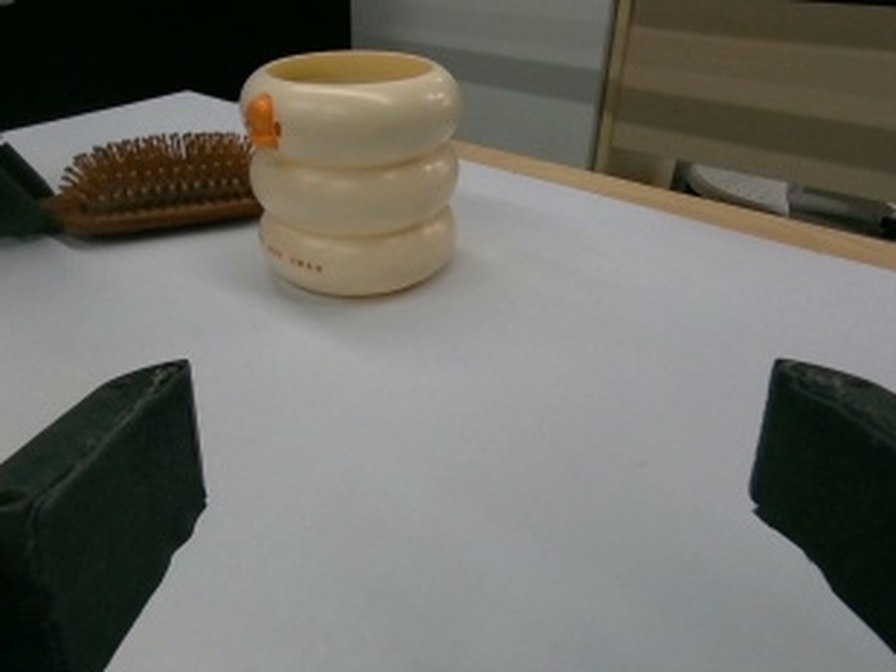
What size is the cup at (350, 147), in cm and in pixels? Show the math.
Physical size ≈ 12.6 cm
Edge pixels: (350, 50), (350, 294)
Size in the image = 294 − 50 = 244 px
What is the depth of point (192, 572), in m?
0.183
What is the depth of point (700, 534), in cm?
19.3
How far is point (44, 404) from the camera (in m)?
0.244
